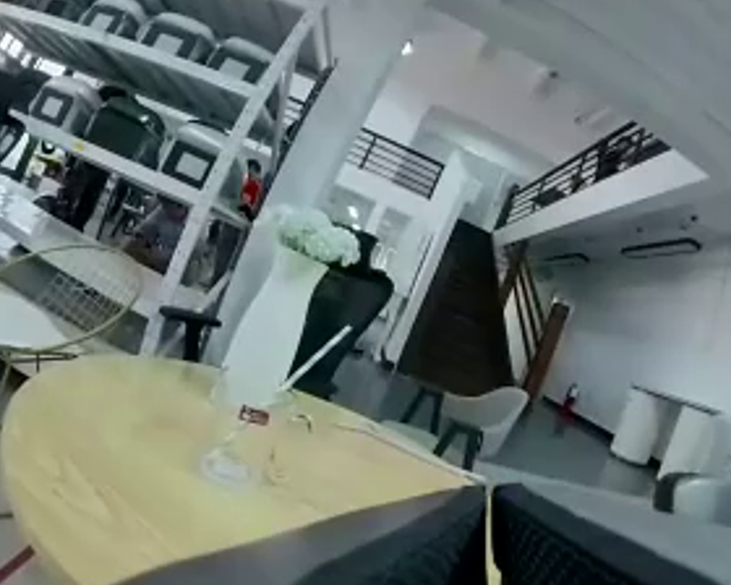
> Is the cup at pixel column 231, row 460 in front of point column 309, row 1, as seen from the camera?
yep
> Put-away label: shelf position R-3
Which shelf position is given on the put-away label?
R-3
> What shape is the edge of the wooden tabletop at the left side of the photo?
Rounded
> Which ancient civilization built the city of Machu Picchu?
Machu Picchu was built by the Inca civilization.
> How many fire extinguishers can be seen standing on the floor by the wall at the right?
One
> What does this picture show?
A tilted view of a bright indoor space with a light wooden table holding a white vase of pale flowers and a clear glass with a straw, with shelves of chairs, a dark staircase and railed upper levels behind.
